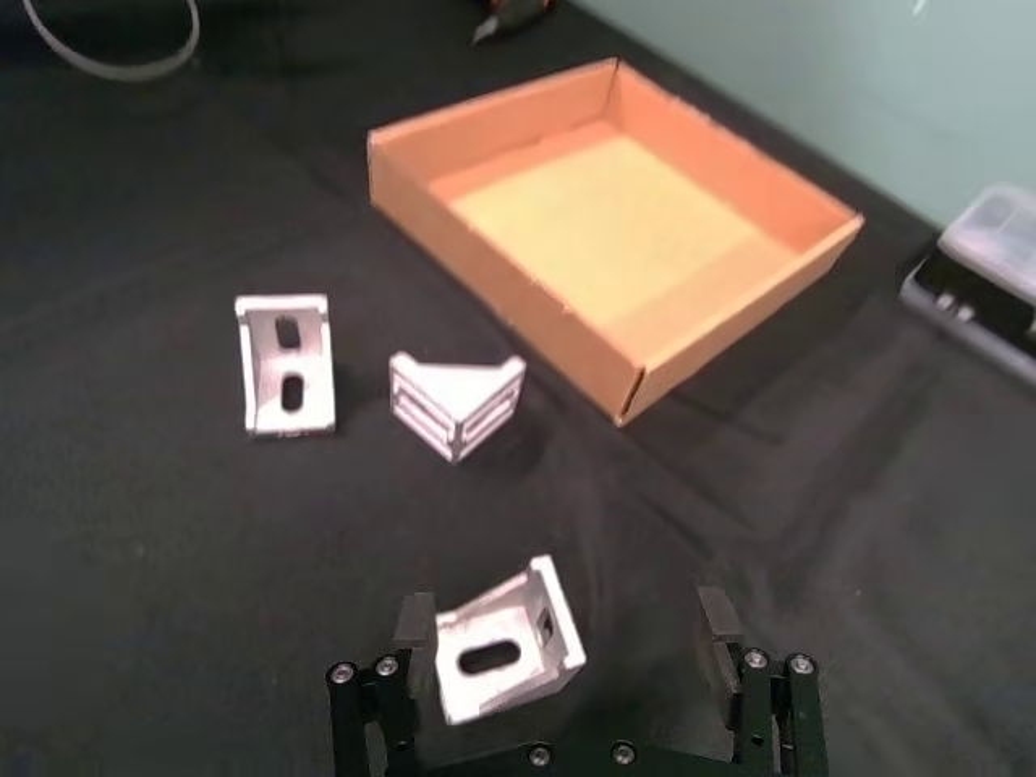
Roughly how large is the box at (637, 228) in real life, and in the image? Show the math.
True span ≈ 20.8 cm
Opposite edges: (489, 94), (749, 330)
Apparent span = √((749 - 489)² + (330 - 94)²) = 351 px
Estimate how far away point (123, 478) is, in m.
0.24
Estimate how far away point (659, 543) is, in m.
0.26
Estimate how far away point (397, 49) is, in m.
0.48
